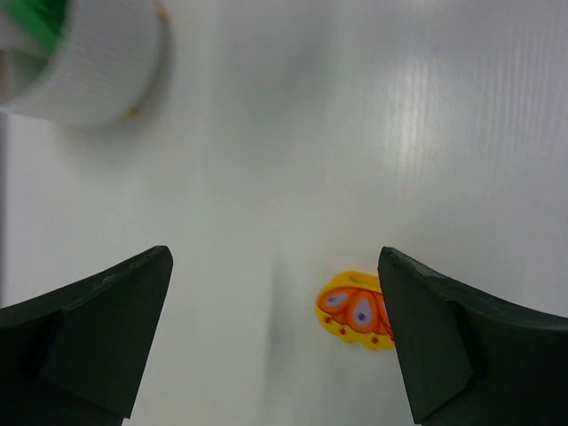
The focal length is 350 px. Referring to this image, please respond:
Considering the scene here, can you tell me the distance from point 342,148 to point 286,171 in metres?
0.045

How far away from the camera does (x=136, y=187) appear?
31.7 cm

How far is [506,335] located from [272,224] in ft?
0.700

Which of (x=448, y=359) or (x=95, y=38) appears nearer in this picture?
(x=448, y=359)

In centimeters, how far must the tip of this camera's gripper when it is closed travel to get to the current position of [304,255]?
11.5

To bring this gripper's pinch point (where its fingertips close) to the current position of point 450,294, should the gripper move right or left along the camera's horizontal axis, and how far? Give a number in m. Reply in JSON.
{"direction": "right", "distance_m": 0.050}

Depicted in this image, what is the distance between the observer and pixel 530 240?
209 mm

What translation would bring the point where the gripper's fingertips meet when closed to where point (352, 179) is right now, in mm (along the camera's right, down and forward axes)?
(53, -43, 96)

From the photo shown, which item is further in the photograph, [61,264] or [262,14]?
[61,264]

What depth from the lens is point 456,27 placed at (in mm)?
217

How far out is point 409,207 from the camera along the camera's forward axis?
233 millimetres

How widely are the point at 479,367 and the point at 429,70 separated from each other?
0.671 feet

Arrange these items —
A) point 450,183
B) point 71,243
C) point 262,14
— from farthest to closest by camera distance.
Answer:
point 71,243 > point 262,14 > point 450,183

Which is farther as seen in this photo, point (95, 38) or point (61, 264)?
point (61, 264)

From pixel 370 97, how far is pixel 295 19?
82 mm

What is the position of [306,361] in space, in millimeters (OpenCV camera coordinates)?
(16, 111, 267)

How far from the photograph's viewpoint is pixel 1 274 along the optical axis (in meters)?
0.398

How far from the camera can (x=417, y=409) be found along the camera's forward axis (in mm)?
108

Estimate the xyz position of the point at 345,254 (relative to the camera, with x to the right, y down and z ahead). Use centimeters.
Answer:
(4.3, 2.6, 25.1)

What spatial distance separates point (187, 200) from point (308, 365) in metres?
0.167

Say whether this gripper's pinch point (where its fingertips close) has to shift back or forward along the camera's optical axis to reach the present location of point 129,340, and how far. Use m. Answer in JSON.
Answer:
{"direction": "back", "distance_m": 0.036}

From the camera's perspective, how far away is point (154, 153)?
12.09 inches

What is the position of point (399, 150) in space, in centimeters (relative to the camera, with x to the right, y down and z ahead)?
(7.6, -4.5, 23.3)

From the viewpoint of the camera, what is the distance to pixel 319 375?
0.264 metres

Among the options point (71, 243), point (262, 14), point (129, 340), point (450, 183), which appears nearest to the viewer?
point (129, 340)

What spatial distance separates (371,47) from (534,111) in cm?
10.9

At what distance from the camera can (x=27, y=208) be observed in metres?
0.374
